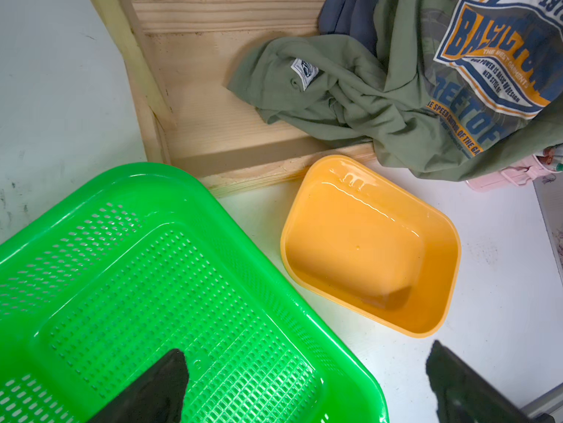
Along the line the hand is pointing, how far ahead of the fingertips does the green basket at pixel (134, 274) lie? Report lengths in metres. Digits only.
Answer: 0.173
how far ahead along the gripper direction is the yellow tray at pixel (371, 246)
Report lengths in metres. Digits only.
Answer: 0.262
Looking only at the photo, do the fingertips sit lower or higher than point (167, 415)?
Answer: higher
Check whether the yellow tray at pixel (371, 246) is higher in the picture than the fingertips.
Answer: yes
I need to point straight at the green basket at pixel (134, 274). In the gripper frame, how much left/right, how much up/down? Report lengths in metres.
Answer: 0.207 left, 0.098 down
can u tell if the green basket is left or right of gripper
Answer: left
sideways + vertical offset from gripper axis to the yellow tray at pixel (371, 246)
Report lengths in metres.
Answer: 0.095 right, 0.119 down
